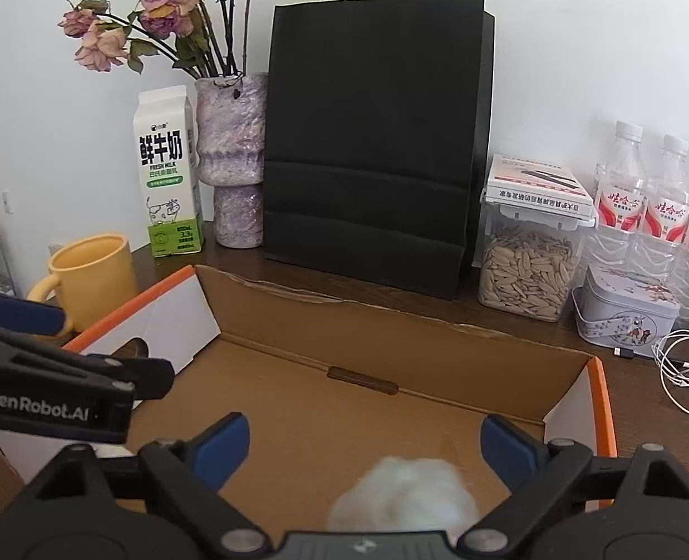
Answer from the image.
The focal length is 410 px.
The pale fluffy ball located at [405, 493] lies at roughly 22 centimeters from the camera.
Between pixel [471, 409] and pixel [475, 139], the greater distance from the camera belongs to pixel [475, 139].
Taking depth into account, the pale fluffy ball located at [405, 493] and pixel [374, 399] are 9 centimeters apart.
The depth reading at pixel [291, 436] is 27 centimeters.
